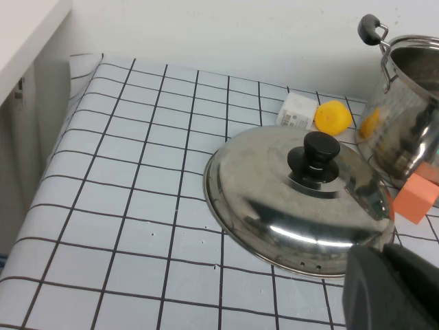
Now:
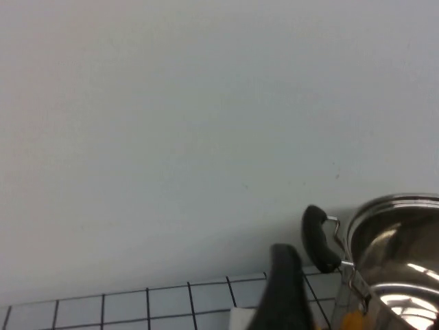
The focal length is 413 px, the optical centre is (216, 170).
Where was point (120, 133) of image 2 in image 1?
out of view
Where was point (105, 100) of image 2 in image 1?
out of view
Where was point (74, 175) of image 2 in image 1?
out of view
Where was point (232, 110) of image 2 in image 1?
out of view
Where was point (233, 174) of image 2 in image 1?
out of view
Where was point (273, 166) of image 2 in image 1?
out of view
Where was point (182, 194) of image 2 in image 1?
out of view
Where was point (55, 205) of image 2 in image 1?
out of view
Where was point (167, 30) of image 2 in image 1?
out of view
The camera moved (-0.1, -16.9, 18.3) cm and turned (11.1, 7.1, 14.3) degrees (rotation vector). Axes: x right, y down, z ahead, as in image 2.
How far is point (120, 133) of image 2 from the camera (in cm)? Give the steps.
Match in image 1: out of view, so can't triangulate
Estimated depth ≈ 45.2 cm
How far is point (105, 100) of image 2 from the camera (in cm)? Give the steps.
Match in image 1: out of view, so can't triangulate
Estimated depth ≈ 43.1 cm
